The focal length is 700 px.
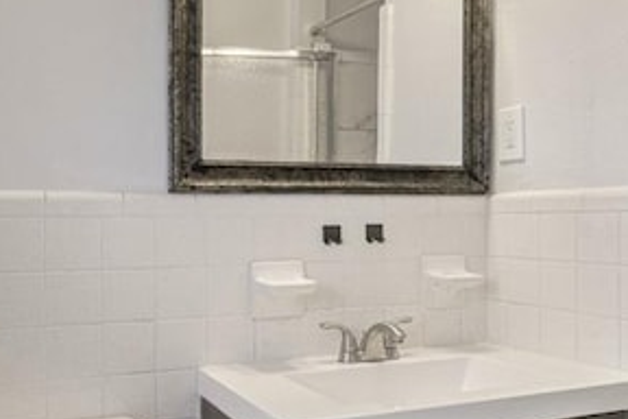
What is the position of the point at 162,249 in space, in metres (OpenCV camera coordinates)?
(-0.34, 0.09, 1.51)

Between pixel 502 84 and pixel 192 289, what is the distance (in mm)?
959

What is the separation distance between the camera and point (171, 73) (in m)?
1.51

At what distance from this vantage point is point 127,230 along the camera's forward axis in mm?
1481

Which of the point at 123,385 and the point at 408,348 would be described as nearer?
the point at 123,385

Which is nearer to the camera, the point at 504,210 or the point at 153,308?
the point at 153,308

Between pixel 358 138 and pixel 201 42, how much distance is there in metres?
0.44

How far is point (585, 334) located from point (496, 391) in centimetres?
37

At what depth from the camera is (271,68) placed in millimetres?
1613

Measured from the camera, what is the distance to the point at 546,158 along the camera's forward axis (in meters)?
1.72

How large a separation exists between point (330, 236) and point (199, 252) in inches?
12.8

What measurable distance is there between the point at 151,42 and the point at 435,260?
88 cm

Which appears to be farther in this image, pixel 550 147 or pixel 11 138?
pixel 550 147

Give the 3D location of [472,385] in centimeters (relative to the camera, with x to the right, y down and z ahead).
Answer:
(36, 41, 166)

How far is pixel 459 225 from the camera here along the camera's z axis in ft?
6.05

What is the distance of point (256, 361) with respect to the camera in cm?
160

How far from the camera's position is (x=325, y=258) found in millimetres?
1685

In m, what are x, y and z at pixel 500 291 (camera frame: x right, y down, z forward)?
(0.47, 0.21, 1.84)

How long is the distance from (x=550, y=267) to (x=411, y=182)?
0.38 m

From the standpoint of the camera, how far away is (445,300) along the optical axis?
5.95ft

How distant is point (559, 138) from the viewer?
5.50 feet
